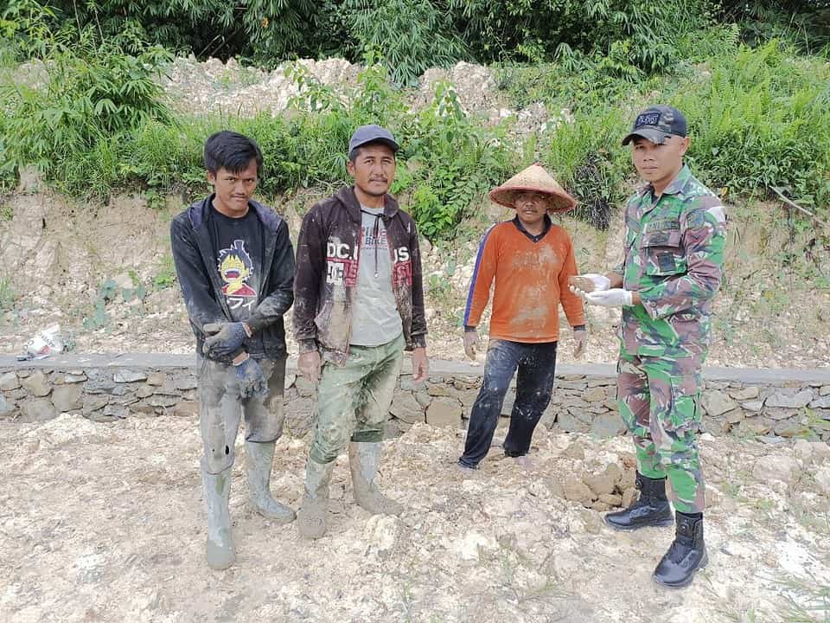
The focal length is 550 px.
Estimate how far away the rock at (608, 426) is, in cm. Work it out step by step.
Edges: (591, 428), (626, 428)
Actual span ~ 24.4 cm
Span in pixels = 626 - 591 = 35 px
Distance = focal length * actual span / span in pixels = 550 * 24.4 / 35 = 383.4 cm
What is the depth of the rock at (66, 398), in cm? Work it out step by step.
Edges: (51, 398), (81, 398)
Actual span ~ 22.0 cm
Span in pixels = 81 - 51 = 30 px
Distance = focal length * actual span / span in pixels = 550 * 22.0 / 30 = 403.3 cm
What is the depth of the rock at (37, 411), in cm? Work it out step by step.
Edges: (19, 412), (57, 410)
Actual span ~ 27.5 cm
Span in pixels = sqrt((57 - 19)**2 + (412 - 410)**2) = 38 px
Distance = focal length * actual span / span in pixels = 550 * 27.5 / 38 = 398.0 cm
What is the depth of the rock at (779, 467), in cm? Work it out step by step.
Edges: (753, 466), (799, 471)
Actual span ~ 28.4 cm
Span in pixels = sqrt((799 - 753)**2 + (471 - 466)**2) = 46 px
Distance = focal length * actual span / span in pixels = 550 * 28.4 / 46 = 339.6 cm
